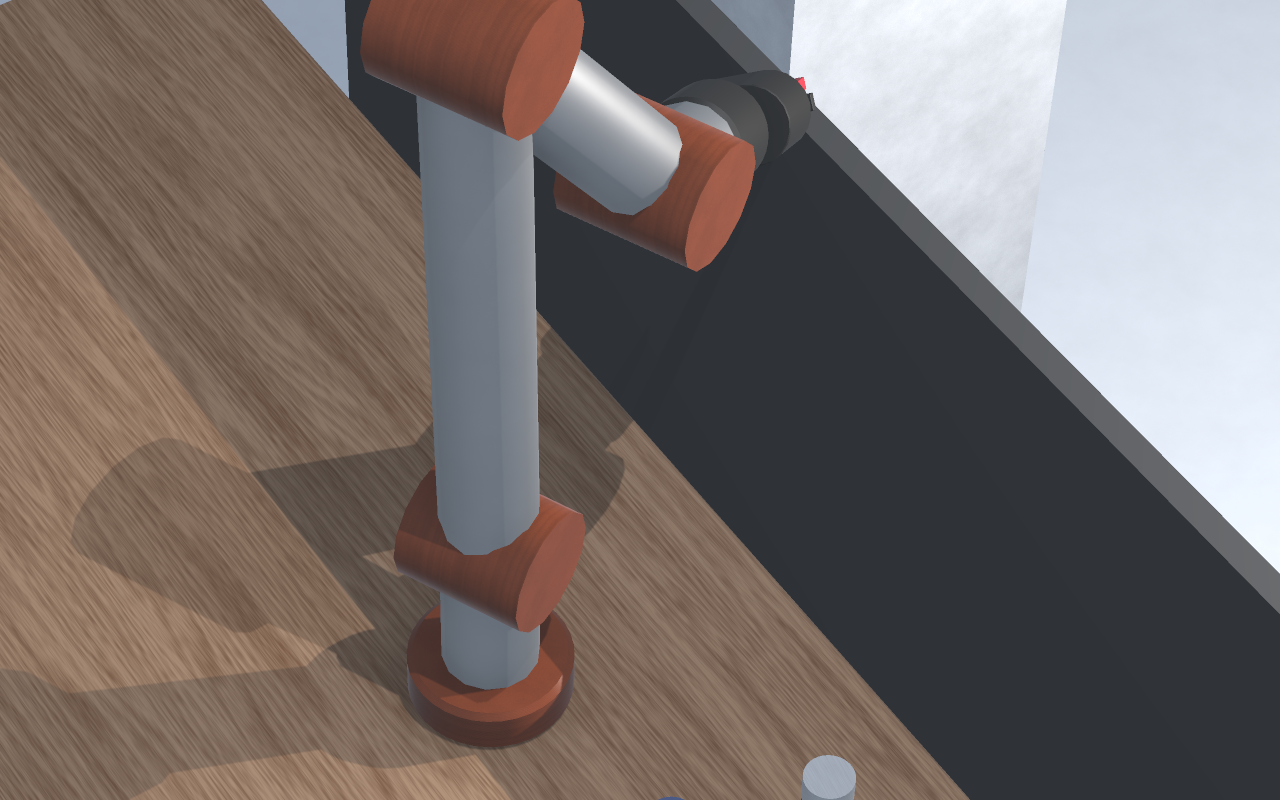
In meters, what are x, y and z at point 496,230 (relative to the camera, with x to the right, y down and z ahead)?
(-0.079, -0.093, 2.128)

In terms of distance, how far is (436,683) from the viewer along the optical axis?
245.8 centimetres

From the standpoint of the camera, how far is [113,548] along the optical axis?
2567 millimetres

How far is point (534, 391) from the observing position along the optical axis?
2265 millimetres

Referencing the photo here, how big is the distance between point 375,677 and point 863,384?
0.400 metres

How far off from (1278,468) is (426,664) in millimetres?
1484

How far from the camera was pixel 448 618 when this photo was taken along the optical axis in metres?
2.422

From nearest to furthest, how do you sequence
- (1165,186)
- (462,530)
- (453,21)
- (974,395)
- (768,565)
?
(453,21) < (462,530) < (974,395) < (768,565) < (1165,186)

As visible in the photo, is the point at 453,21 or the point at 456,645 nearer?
the point at 453,21

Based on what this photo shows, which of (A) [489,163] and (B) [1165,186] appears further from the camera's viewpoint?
(B) [1165,186]

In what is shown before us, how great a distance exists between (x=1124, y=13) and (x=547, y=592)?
1.933 meters

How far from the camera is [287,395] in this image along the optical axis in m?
2.659

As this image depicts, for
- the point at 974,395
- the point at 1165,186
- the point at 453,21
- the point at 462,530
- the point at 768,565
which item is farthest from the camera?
the point at 1165,186

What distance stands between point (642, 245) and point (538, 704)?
0.354 metres

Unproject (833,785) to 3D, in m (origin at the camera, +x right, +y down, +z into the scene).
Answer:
(0.108, 0.216, 2.174)

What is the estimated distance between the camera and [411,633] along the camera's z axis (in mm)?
2488

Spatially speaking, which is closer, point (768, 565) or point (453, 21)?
point (453, 21)

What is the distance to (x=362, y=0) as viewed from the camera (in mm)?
3115

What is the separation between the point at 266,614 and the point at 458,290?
0.442 m

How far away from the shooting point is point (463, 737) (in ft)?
8.074

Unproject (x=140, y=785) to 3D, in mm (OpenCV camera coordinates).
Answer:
(-314, 242, 2443)

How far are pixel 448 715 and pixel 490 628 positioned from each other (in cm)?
7.6

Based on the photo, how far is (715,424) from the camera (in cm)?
288.1
